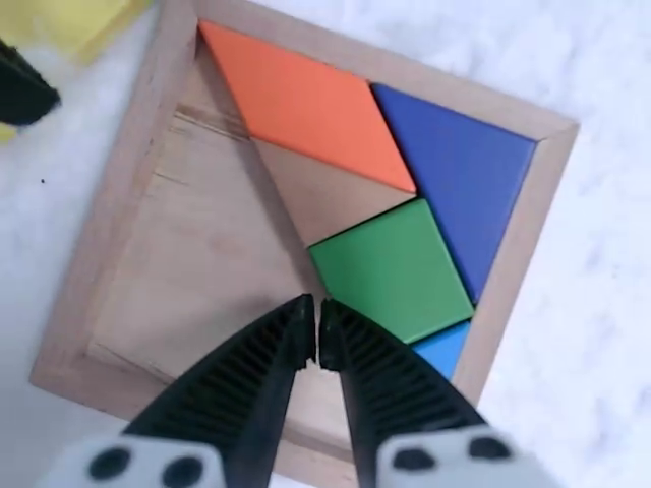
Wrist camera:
Reading the photo right to left like a line of Arabic text, do you come to the blue triangle before or after the photo's centre? -> before
After rotating the image a quarter turn to the left, would the blue triangle sit above or below the orange parallelogram? -> above
Sweeping upward from the bottom border of the picture, would the orange parallelogram be reached after the green square? -> yes
